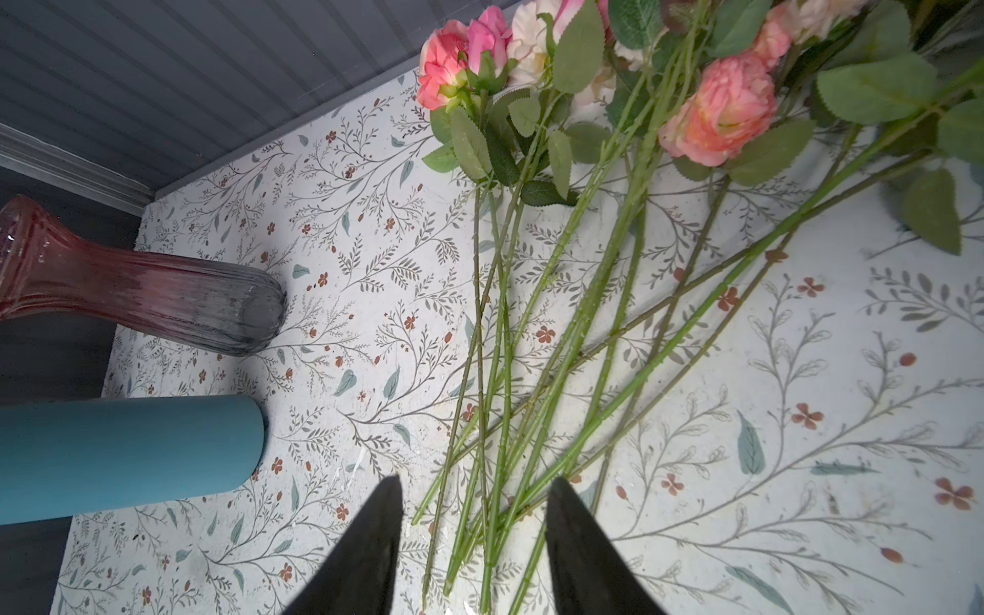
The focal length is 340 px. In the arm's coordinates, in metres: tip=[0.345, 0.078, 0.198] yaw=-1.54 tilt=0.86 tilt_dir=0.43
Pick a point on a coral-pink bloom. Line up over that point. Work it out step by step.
Coral-pink bloom: at (490, 35)
Going straight down, the gripper lands at: (580, 451)
Gap right in the image ~ -0.044 m
Gap up in the image ~ 0.338 m
Image right, in the arm's axes = (cos(yaw), sin(yaw)) = (cos(-1.54), sin(-1.54)) = (0.031, -1.000)
Image up, in the arm's axes = (-sin(yaw), cos(yaw)) = (1.000, 0.031)
Move = gap right * image right + gap up * image up = -0.044 * (0.031, -1.000) + 0.338 * (1.000, 0.031) = (0.337, 0.054) m
Goal = tip + move = (0.345, 0.078) + (0.337, 0.054) = (0.682, 0.132) m
Distance to move = sqrt(0.337**2 + 0.054**2) = 0.341 m
Lined up before the move (within 0.02 m)? 0.341 >= 0.02, so no
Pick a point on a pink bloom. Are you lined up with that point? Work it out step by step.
Pink bloom: at (725, 114)
Going straight down, the gripper lands at: (580, 451)
Gap right in the image ~ 0.114 m
Gap up in the image ~ 0.194 m
Image right, in the arm's axes = (cos(yaw), sin(yaw)) = (cos(-1.54), sin(-1.54)) = (0.031, -1.000)
Image up, in the arm's axes = (-sin(yaw), cos(yaw)) = (1.000, 0.031)
Move = gap right * image right + gap up * image up = 0.114 * (0.031, -1.000) + 0.194 * (1.000, 0.031) = (0.198, -0.108) m
Goal = tip + move = (0.345, 0.078) + (0.198, -0.108) = (0.543, -0.030) m
Distance to move = sqrt(0.198**2 + (-0.108)**2) = 0.226 m
Lined up (within 0.02 m)? 0.226 >= 0.02, so no
